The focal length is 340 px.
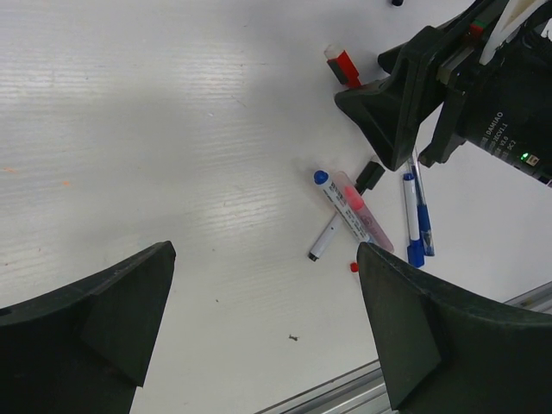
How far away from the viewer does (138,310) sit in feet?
0.37

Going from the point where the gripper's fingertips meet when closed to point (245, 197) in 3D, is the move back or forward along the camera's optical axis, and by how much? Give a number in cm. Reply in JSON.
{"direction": "forward", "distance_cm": 11.4}

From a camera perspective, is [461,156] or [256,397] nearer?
[256,397]

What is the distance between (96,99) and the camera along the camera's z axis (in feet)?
0.67

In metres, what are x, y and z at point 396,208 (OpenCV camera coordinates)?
(0.118, -0.004, 0.337)

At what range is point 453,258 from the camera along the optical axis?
399mm

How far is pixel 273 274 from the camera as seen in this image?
29.4cm

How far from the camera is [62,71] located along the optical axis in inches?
7.61

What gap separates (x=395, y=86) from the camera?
0.672 ft

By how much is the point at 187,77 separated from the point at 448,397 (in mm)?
221

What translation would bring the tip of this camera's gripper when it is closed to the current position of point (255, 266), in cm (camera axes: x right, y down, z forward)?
(-1.3, 2.9, 13.4)

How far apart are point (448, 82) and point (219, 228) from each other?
179 millimetres

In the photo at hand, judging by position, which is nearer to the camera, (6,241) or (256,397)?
(6,241)

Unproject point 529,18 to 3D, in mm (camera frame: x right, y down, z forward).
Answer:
(123, -95, 164)

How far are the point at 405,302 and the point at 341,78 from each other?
0.22 metres

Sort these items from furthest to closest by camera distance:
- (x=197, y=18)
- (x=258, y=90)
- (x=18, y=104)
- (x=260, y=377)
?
(x=260, y=377), (x=258, y=90), (x=197, y=18), (x=18, y=104)

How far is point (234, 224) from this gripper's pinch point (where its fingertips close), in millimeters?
120

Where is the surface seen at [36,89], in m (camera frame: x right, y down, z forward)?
(-0.138, -0.070, 0.190)

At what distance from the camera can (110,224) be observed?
0.23 metres

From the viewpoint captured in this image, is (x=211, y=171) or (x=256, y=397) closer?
(x=211, y=171)

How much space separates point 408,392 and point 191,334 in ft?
0.70

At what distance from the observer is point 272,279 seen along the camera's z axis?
11.61 inches

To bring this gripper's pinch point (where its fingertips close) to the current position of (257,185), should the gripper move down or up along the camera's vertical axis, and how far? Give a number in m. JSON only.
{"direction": "up", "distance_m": 0.037}

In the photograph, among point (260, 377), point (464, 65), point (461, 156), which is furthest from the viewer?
point (461, 156)

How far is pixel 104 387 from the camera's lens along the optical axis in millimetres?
93

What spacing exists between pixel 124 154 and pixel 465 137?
21.4 centimetres

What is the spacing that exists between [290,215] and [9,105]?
0.650 ft
